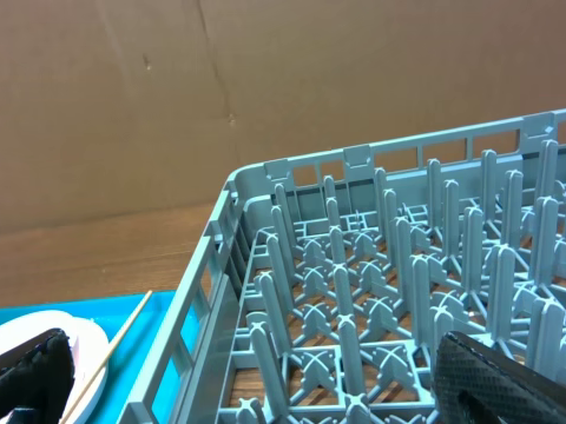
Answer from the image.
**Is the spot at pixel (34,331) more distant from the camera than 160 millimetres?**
yes

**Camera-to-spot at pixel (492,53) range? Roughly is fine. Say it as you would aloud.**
five hundred twelve millimetres

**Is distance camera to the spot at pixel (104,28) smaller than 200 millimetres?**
no

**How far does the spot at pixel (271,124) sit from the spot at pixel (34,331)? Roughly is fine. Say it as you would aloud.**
four hundred four millimetres

